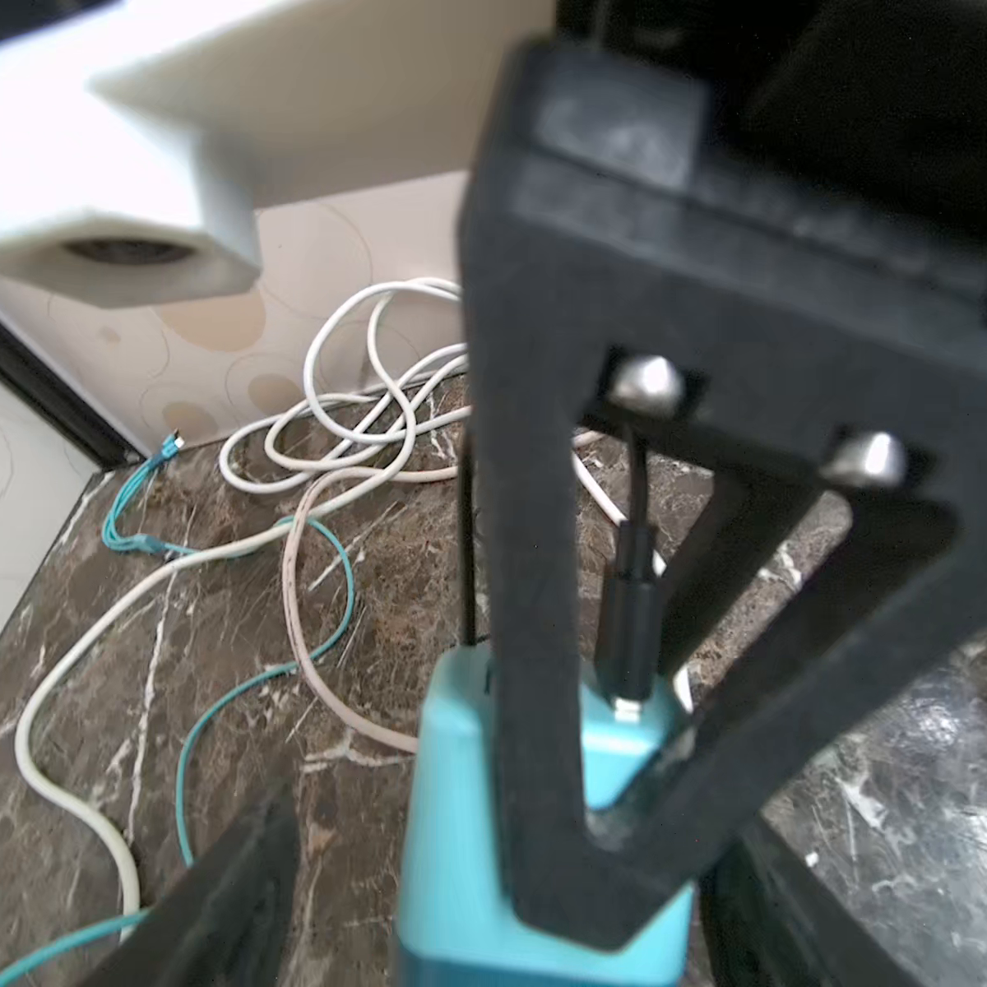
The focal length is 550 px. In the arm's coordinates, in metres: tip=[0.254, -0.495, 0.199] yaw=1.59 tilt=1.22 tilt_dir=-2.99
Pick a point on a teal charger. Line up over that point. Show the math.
Teal charger: pixel (467, 943)
Where the gripper would land: (491, 814)
Error right in the picture ≈ 0.001 m
Error up in the picture ≈ -0.017 m
Picture right, in the arm's axes = (cos(yaw), sin(yaw)) = (cos(1.59), sin(1.59)) = (-0.019, 1.000)
Picture up, in the arm's axes = (-sin(yaw), cos(yaw)) = (-1.000, -0.019)
Move = error right · picture right + error up · picture up = 0.001 · (-0.019, 1.000) + (-0.017) · (-1.000, -0.019) = (0.017, 0.001) m
Target = tip + move = (0.254, -0.495) + (0.017, 0.001) = (0.271, -0.494) m
Distance to move = √(0.017² + 0.001²) = 0.017 m
Lined up before the move (within 0.02 m)? 0.017 < 0.02, so yes
